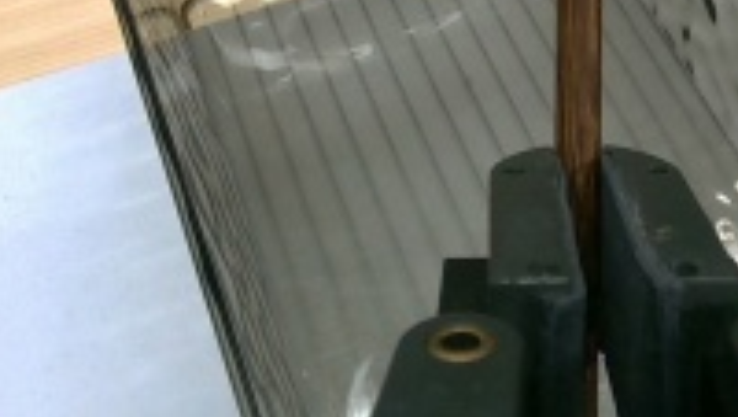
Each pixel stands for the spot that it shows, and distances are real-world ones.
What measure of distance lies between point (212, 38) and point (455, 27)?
0.266ft

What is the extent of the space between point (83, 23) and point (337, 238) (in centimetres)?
13.7

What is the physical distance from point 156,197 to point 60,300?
39 millimetres

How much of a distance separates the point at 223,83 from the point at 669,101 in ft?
0.476

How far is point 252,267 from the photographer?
239 millimetres

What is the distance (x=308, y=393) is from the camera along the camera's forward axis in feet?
0.743

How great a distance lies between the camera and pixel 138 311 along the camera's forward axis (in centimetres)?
24.5

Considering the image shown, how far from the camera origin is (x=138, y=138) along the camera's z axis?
0.881ft

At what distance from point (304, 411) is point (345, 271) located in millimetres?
40

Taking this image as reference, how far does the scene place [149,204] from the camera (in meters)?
0.258

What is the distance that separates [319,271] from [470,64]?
83 millimetres

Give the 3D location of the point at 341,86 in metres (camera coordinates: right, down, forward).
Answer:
(-0.008, -0.040, 0.263)

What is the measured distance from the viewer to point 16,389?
24.2 centimetres

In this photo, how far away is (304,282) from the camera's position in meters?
0.239

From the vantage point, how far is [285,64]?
270 millimetres

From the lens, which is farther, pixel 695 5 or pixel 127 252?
pixel 127 252

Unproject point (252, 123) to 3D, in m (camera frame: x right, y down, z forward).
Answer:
(-0.035, -0.027, 0.262)

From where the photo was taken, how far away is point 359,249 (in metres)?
0.241

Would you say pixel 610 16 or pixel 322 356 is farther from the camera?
pixel 610 16

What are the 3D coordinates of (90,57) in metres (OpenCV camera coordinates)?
(-0.096, -0.054, 0.301)
